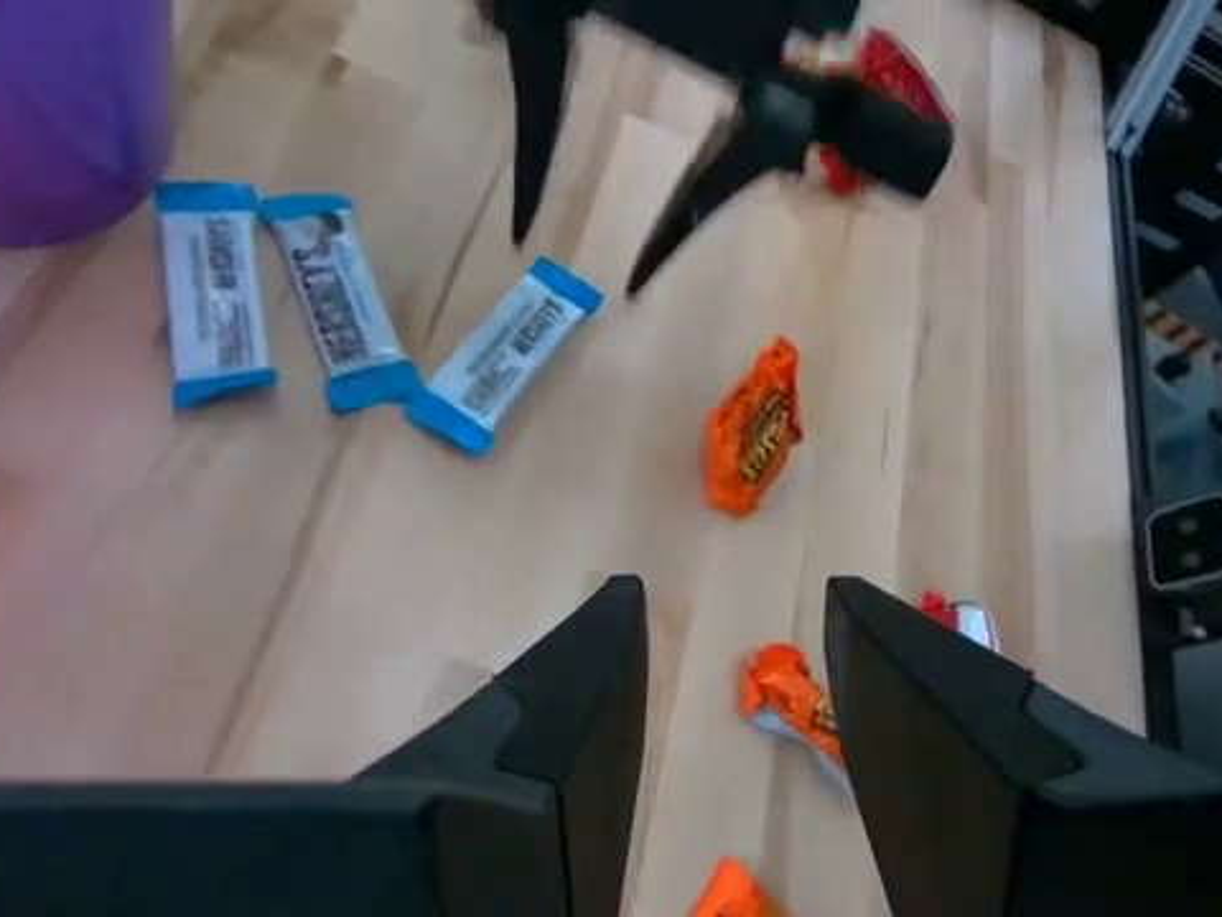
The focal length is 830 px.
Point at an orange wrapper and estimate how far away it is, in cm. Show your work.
Position in the image: (754, 431)
Edges: (707, 498), (796, 370)
Size in the image = √((796 - 707)² + (498 - 370)²) = 156 px
Physical size ≈ 6.6 cm
Distance from the camera = focal length × physical size / size in the image = 830 × 6.6 / 156 = 35.1 cm
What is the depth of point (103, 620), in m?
0.253
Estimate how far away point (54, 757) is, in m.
0.236
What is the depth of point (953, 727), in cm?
6.8
